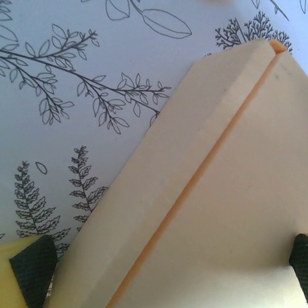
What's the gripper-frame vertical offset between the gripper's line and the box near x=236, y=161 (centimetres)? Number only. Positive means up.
3.7

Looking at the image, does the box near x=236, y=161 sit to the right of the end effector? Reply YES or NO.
YES

